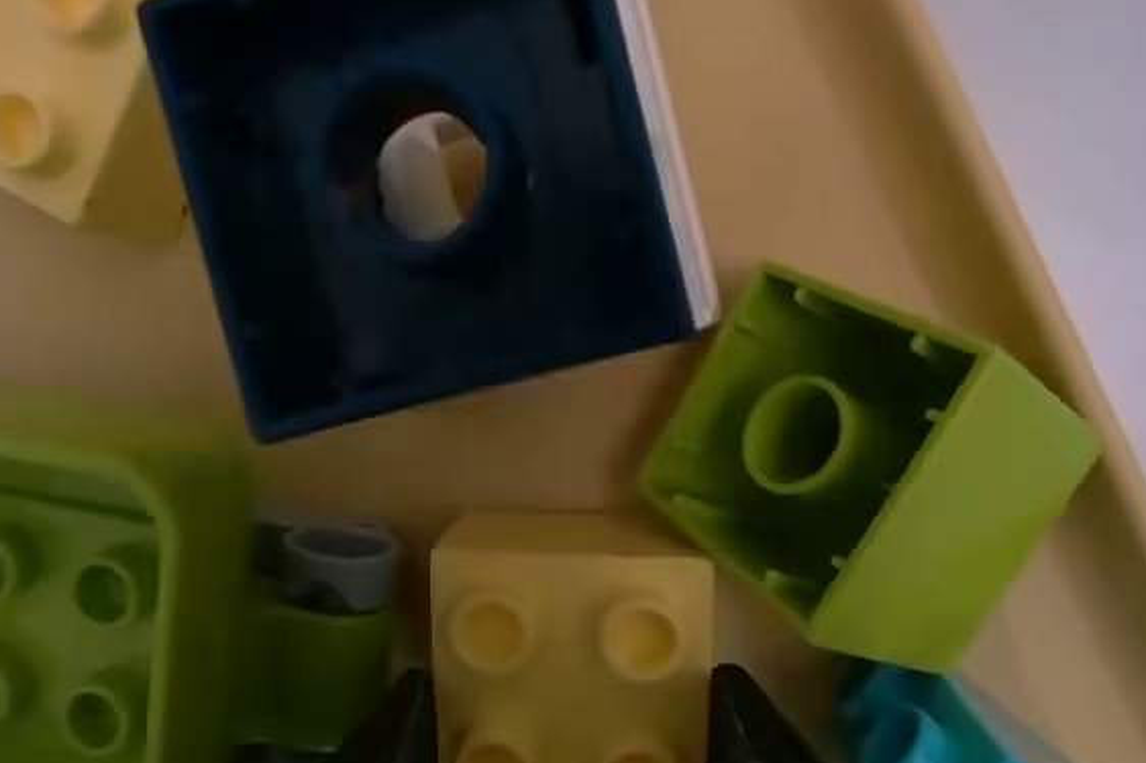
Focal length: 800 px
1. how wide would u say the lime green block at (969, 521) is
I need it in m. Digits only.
0.04
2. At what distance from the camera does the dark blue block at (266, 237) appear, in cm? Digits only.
7
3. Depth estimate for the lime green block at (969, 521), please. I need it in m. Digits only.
0.08
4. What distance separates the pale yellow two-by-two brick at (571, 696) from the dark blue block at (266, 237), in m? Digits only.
0.06
